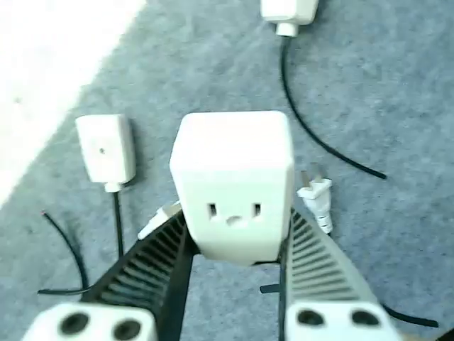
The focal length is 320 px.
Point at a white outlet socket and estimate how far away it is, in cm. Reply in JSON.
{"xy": [233, 178], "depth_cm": 9.0}
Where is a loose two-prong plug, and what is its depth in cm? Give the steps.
Position in the image: (316, 199)
Edges: (303, 200), (331, 200)
Apparent span = 331 - 303 = 28 px
Actual span ~ 2.0 cm
Depth = focal length * actual span / apparent span = 320 * 2.0 / 28 = 22.9 cm
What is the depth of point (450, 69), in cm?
20.5
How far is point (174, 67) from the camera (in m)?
0.219
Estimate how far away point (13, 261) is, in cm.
28.4
